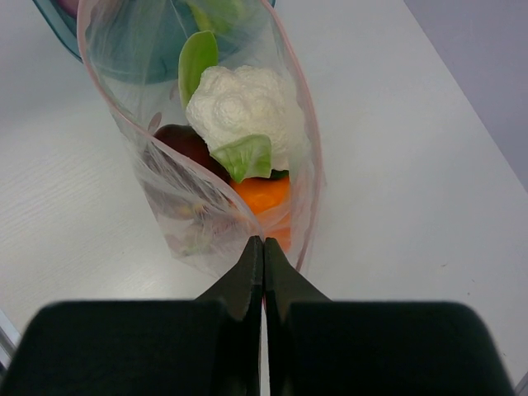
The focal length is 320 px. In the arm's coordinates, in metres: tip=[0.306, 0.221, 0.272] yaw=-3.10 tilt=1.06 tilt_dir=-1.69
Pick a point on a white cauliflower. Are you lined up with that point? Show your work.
White cauliflower: pixel (248, 101)
Spot straight below the gripper: (209, 253)
Offset right in the picture: about 0.008 m
Offset up in the picture: about 0.107 m
Picture right, in the arm's axes = (cos(yaw), sin(yaw)) = (cos(-3.10), sin(-3.10)) = (-0.999, -0.042)
Picture up, in the arm's axes = (-sin(yaw), cos(yaw)) = (0.042, -0.999)
Move = offset right * picture right + offset up * picture up = 0.008 * (-0.999, -0.042) + 0.107 * (0.042, -0.999) = (-0.003, -0.107) m
Goal = tip + move = (0.306, 0.221) + (-0.003, -0.107) = (0.303, 0.114) m
Length of the move = sqrt((-0.003)^2 + (-0.107)^2) = 0.107 m
Lined up (within 0.02 m)? 0.107 >= 0.02, so no
